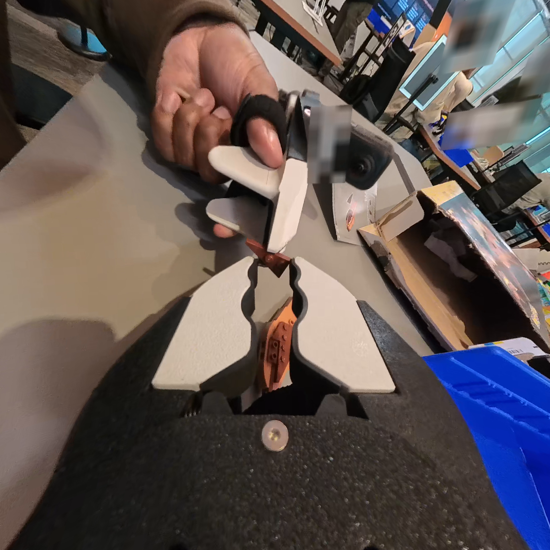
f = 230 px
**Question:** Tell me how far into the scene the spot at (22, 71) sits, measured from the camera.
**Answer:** 28.1 cm.

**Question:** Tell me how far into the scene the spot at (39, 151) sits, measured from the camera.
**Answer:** 15.8 cm.

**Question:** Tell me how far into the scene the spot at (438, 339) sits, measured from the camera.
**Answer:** 29.0 cm.

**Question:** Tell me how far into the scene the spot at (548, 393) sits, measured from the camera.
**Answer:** 17.2 cm.

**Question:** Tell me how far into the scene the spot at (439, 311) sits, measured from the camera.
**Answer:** 34.4 cm.

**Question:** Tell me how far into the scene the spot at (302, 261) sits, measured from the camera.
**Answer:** 12.2 cm.

